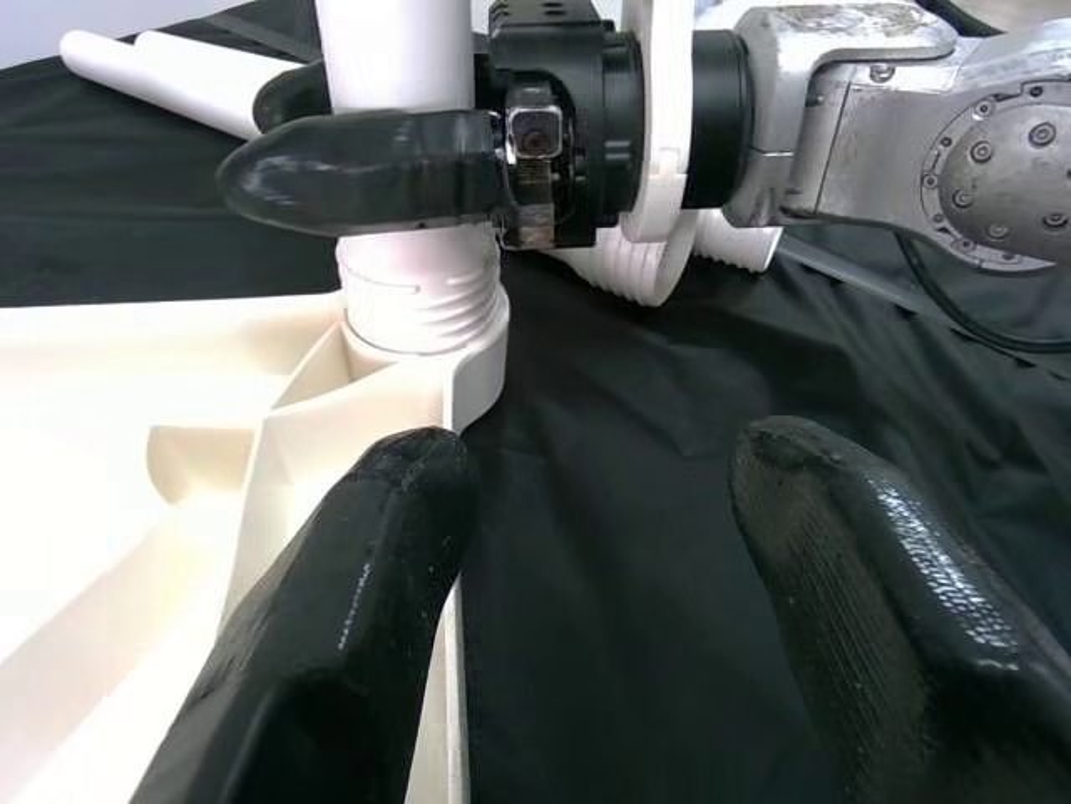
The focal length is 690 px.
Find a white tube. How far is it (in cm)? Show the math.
Location: (203, 82)
Edges: (167, 107), (182, 38)
Apparent size = √((182 − 167)² + (107 − 38)²) = 71 px
Actual size ≈ 3.9 cm
Depth = focal length × actual size ÷ apparent size = 690 × 3.9 ÷ 71 = 37.9 cm
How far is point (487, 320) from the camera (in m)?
0.230
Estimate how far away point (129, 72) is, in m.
0.377
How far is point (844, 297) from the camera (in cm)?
32.1
